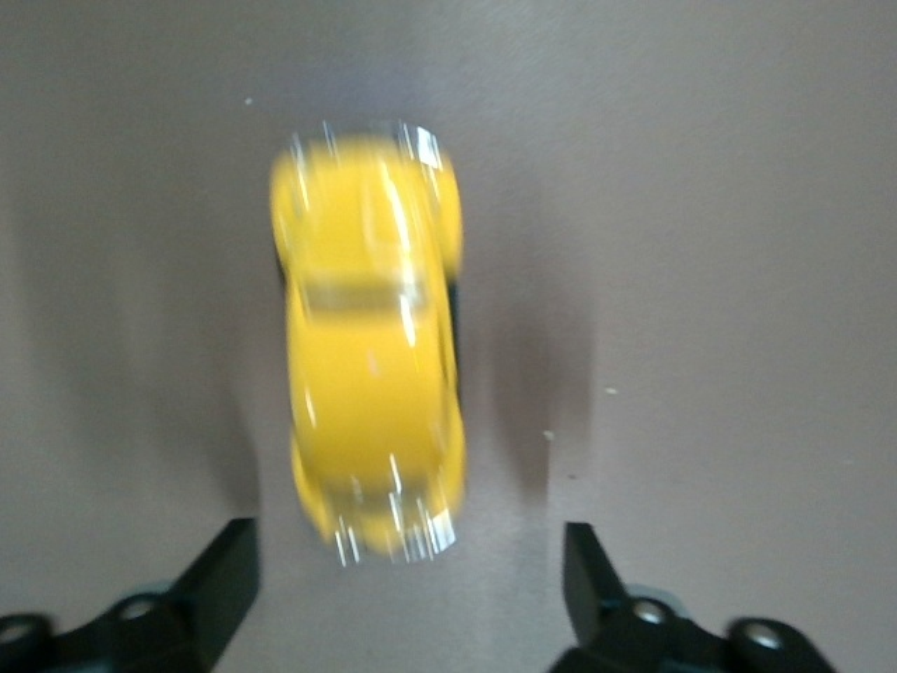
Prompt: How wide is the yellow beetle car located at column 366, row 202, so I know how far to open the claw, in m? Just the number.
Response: 0.036

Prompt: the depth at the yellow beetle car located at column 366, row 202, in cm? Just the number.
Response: 11.3

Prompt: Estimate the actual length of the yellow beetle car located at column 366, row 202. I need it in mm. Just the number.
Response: 124

